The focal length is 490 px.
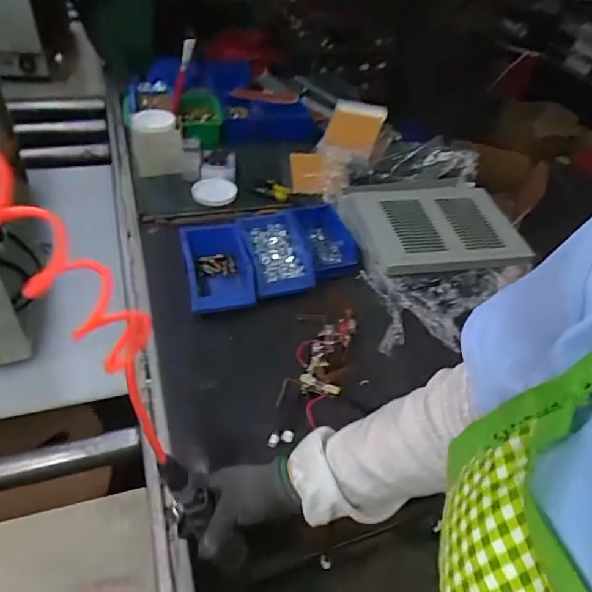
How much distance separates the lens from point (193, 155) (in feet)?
3.748

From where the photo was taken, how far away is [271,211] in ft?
3.686

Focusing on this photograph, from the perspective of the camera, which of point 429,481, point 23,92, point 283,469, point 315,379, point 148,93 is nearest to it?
point 429,481

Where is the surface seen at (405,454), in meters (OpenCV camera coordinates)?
(0.099, 0.144, 0.441)

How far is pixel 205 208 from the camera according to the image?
1107 millimetres

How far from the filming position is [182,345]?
2.606 ft

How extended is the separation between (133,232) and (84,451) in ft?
1.631

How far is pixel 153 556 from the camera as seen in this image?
1.971 ft

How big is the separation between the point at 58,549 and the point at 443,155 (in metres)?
1.091

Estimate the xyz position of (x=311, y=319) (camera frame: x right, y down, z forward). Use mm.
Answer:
(28, 42, 878)

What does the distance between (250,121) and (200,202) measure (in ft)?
1.168

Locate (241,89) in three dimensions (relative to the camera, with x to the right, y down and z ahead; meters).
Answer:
(-0.163, -0.616, 1.451)

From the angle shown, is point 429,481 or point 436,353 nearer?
point 429,481

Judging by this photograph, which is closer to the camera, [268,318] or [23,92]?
[268,318]

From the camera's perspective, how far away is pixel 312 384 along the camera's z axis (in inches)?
30.18

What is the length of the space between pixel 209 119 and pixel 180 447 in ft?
3.178

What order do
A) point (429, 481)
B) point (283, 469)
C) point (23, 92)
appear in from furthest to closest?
point (23, 92) → point (283, 469) → point (429, 481)

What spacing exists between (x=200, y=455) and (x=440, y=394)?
1.316 feet

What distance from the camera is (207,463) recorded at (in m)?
0.692

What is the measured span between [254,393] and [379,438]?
33.7 centimetres

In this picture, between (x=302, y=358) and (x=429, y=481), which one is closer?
(x=429, y=481)

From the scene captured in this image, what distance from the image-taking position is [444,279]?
94.5 centimetres

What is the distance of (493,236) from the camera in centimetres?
101.6
